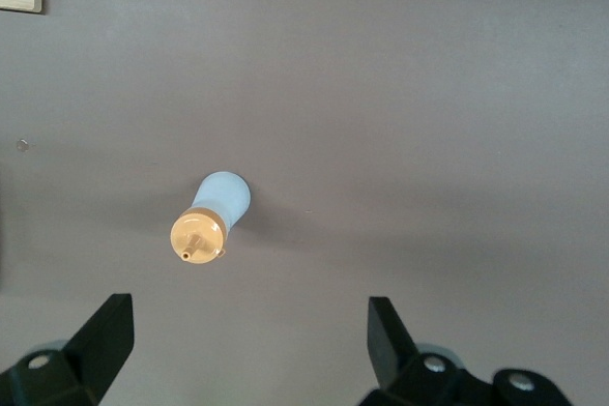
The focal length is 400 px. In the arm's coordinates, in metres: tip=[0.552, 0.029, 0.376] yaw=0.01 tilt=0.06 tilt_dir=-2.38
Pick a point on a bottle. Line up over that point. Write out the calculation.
Bottle: pixel (200, 230)
Where the gripper would land: (282, 158)
Error right in the image ~ -0.075 m
Error up in the image ~ -0.045 m
Image right, in the arm's axes = (cos(yaw), sin(yaw)) = (cos(0.01), sin(0.01)) = (1.000, 0.010)
Image up, in the arm's axes = (-sin(yaw), cos(yaw)) = (-0.010, 1.000)
Move = error right * image right + error up * image up = -0.075 * (1.000, 0.010) + (-0.045) * (-0.010, 1.000) = (-0.075, -0.046) m
New position = tip + move = (0.552, 0.029) + (-0.075, -0.046) = (0.477, -0.017) m
Distance to move = sqrt((-0.075)**2 + (-0.046)**2) = 0.088 m
Lined up before moving (within 0.02 m)? 0.088 >= 0.02, so no
